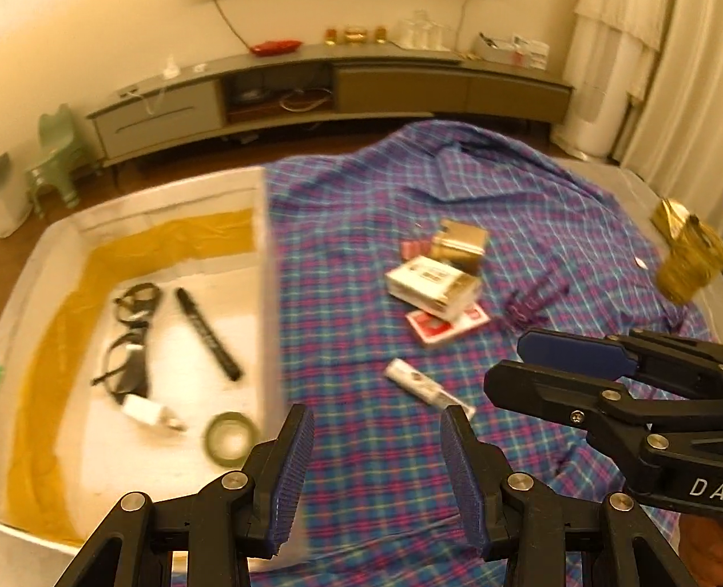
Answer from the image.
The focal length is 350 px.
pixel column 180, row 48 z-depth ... 48.1 inches.
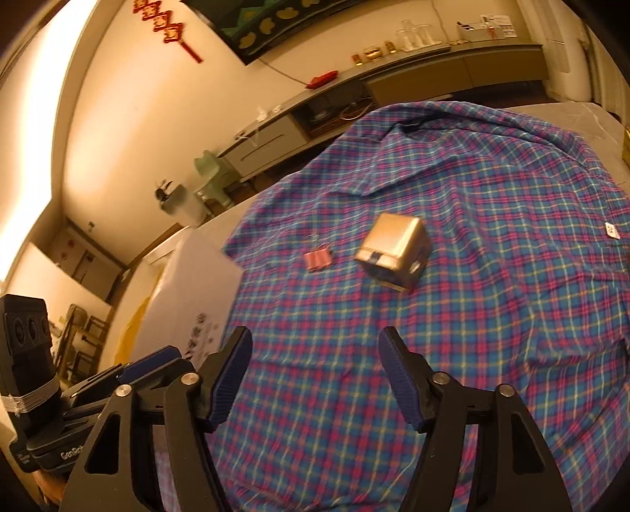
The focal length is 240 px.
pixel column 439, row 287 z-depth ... 7.4 inches.
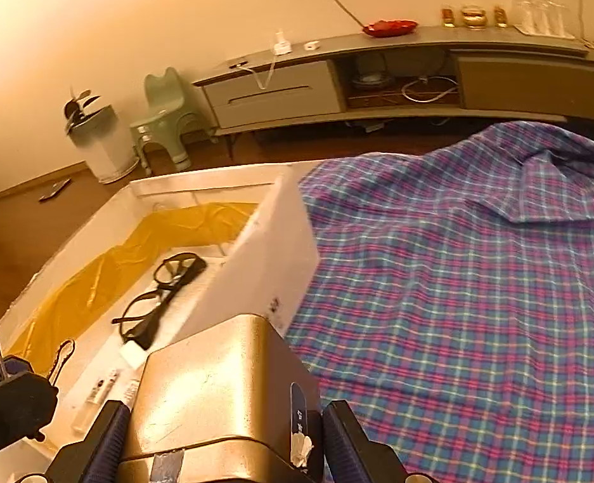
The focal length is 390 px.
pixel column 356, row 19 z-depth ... 61.6 inches.
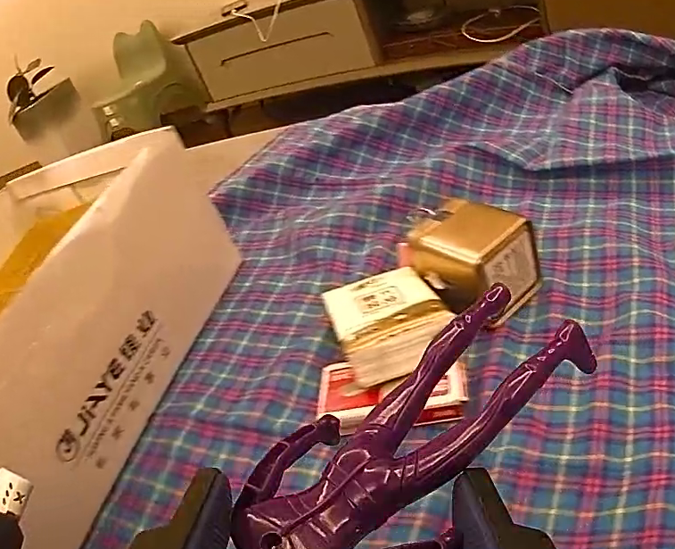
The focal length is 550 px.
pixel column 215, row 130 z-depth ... 81.4 inches.
